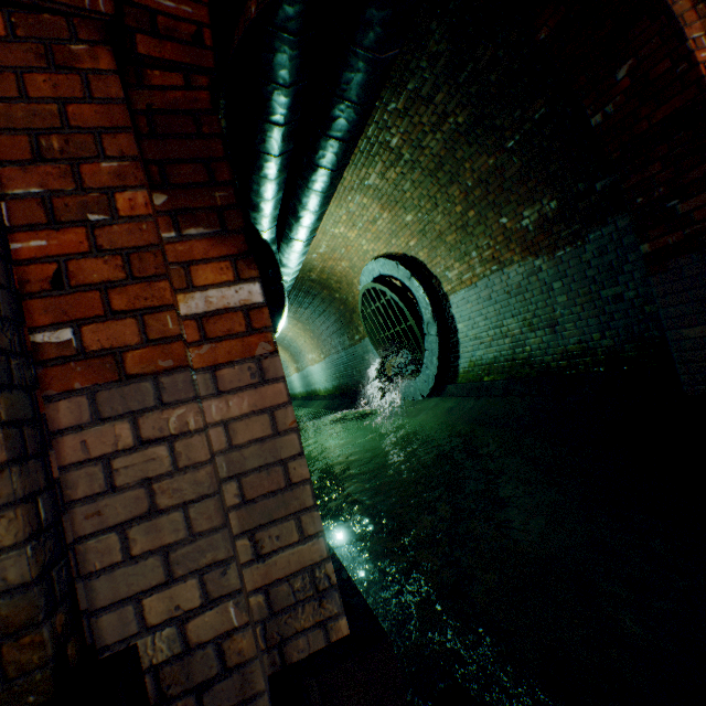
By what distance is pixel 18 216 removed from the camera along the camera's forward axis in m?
0.96

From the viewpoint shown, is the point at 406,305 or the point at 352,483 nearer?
the point at 352,483

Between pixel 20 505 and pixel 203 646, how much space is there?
0.59 m

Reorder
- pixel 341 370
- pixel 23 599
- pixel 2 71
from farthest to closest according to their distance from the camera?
pixel 341 370
pixel 2 71
pixel 23 599

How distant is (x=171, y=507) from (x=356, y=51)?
136 inches

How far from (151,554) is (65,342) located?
0.62m

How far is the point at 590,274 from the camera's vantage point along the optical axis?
4.07 meters

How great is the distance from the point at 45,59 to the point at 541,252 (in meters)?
4.90

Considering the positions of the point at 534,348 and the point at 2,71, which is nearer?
the point at 2,71

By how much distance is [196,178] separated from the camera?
1.27 meters

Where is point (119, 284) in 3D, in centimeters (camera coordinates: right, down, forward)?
(-67, -20, 101)

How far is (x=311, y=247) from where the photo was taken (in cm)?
891

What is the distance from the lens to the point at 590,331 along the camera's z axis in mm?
4230

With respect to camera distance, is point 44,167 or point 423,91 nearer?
point 44,167

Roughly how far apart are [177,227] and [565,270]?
4.52 metres

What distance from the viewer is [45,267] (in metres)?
0.96

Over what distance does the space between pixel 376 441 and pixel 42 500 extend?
637 centimetres

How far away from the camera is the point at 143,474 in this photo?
38.1 inches

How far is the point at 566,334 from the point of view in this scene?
14.9 ft

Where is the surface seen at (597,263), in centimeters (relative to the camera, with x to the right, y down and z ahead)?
(275, -101, 397)

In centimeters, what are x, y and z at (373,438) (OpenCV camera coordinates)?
(43, 179, 740)

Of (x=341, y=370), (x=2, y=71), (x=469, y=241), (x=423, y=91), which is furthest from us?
(x=341, y=370)

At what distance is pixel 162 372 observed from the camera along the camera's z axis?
40.0 inches
